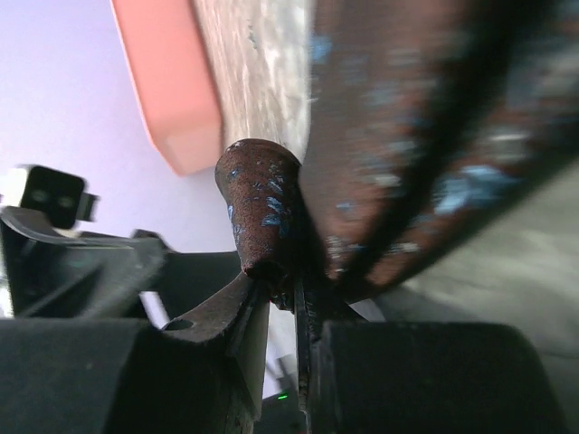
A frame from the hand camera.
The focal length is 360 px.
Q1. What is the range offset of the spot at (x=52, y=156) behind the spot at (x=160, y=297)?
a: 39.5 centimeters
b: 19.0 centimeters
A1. a

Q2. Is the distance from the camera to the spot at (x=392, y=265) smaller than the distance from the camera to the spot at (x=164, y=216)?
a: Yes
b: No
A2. a

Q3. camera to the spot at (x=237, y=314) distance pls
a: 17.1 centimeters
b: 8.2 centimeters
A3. b

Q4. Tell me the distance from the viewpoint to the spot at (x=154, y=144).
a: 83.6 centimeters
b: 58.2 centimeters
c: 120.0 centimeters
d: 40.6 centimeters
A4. d

